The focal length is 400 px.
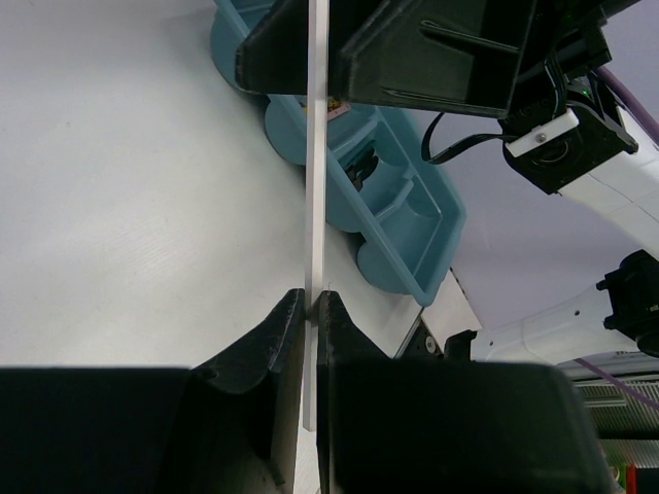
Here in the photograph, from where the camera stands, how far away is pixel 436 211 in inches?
31.10

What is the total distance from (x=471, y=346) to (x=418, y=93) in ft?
1.651

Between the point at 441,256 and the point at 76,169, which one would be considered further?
the point at 441,256

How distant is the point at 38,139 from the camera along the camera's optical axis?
363 mm

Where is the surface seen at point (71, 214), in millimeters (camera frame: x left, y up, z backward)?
(233, 35, -366)

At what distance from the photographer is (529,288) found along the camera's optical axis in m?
0.807

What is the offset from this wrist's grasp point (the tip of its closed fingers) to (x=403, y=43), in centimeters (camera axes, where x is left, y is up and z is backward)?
(-2.7, 7.4, 4.1)

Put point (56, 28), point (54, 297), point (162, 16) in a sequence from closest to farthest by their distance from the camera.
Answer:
point (54, 297)
point (56, 28)
point (162, 16)

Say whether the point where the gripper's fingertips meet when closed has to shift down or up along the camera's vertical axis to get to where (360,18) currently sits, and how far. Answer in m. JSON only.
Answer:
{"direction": "up", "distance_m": 0.109}

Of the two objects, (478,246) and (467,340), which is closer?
(467,340)

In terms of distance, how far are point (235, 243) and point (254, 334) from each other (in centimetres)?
40.0

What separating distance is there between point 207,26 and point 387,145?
363mm

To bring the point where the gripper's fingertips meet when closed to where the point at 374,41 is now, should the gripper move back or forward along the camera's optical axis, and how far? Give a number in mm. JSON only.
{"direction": "back", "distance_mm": 47}

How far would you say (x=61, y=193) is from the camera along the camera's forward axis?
36.4 centimetres

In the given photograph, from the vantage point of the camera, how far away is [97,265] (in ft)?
1.212

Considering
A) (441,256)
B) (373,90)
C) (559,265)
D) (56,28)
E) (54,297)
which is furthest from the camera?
(559,265)

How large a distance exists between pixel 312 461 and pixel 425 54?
47.2cm

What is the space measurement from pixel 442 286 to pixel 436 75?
28.84 inches

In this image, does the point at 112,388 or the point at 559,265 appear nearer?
the point at 112,388

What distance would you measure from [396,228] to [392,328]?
18.7 centimetres

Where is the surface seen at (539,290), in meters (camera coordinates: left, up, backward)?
(-0.426, -0.075, -0.799)

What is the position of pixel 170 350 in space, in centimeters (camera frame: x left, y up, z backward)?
(15.3, -9.6, -39.4)

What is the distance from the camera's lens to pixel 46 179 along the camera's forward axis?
0.359 metres

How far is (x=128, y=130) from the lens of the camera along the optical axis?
42.8 centimetres

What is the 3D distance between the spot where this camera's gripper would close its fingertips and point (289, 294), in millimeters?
12

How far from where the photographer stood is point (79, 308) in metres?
0.349

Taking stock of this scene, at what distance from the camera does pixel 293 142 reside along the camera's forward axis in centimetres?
54.2
